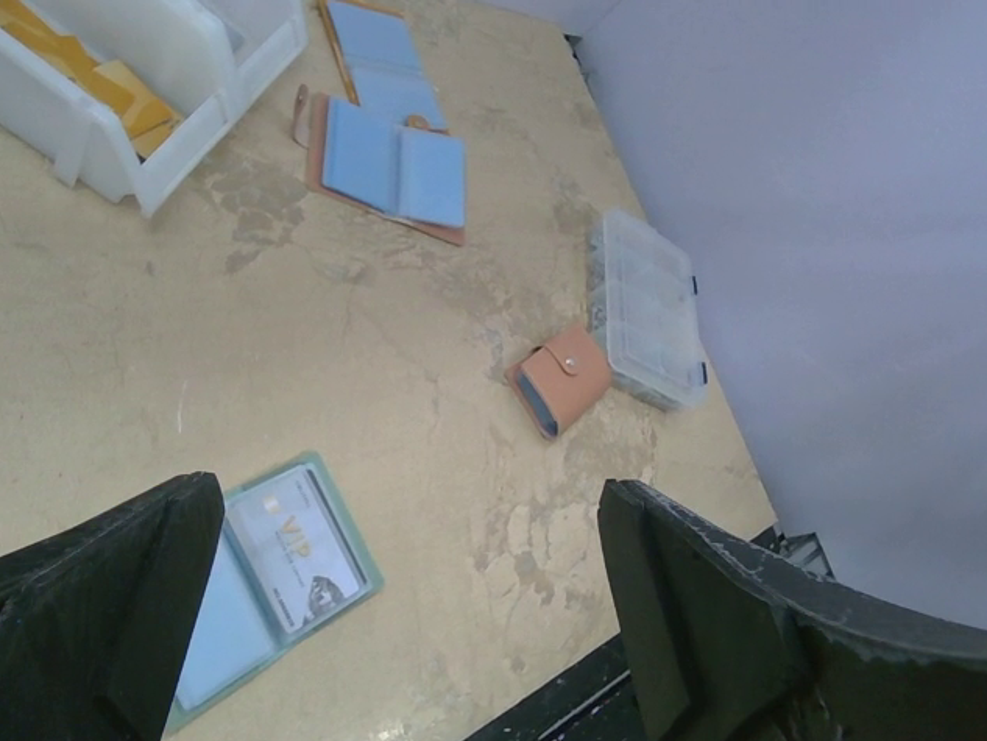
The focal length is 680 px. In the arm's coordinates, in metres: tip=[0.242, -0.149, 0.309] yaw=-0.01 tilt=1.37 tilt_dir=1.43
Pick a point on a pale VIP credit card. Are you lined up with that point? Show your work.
Pale VIP credit card: pixel (279, 515)
Going straight down, the gripper lands at: (126, 632)
Error right in the image ≈ 0.073 m
Error up in the image ≈ 0.074 m
Image right, in the arm's axes = (cos(yaw), sin(yaw)) = (cos(-0.01), sin(-0.01)) = (1.000, -0.010)
Image up, in the arm's axes = (-sin(yaw), cos(yaw)) = (0.010, 1.000)
Move = error right * image right + error up * image up = 0.073 * (1.000, -0.010) + 0.074 * (0.010, 1.000) = (0.074, 0.073) m
Goal = tip + move = (0.242, -0.149) + (0.074, 0.073) = (0.316, -0.076) m
Distance to move = sqrt(0.074^2 + 0.073^2) = 0.104 m
Lined up (within 0.02 m)? 0.104 >= 0.02, so no
